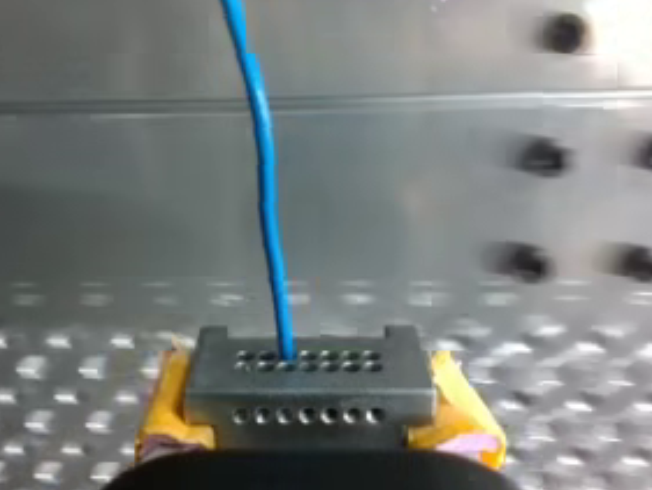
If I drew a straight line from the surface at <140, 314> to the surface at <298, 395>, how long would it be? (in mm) 109
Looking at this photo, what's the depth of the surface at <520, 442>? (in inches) 8.6
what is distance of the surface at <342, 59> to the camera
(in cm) 18.1
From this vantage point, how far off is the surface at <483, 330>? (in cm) 20.6
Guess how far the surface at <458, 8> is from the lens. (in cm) 17.6
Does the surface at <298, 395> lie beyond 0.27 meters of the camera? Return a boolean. False
